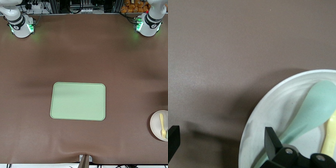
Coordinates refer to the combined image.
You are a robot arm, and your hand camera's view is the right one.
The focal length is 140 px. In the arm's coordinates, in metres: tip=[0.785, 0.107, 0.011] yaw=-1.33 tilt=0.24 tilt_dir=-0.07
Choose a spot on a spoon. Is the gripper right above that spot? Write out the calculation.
Spoon: pixel (312, 108)
Spot straight below the gripper: (222, 132)
Offset right in the image: about 0.103 m
Offset up in the image: about 0.028 m
Image right, in the arm's axes = (cos(yaw), sin(yaw)) = (cos(-1.33), sin(-1.33)) = (0.238, -0.971)
Image up, in the arm's axes = (-sin(yaw), cos(yaw)) = (0.971, 0.238)
Move = offset right * image right + offset up * image up = 0.103 * (0.238, -0.971) + 0.028 * (0.971, 0.238) = (0.052, -0.093) m
Goal = tip + move = (0.785, 0.107) + (0.052, -0.093) = (0.837, 0.014) m
Distance to move = sqrt(0.052^2 + (-0.093)^2) = 0.107 m
Lined up (within 0.02 m)? 0.107 >= 0.02, so no
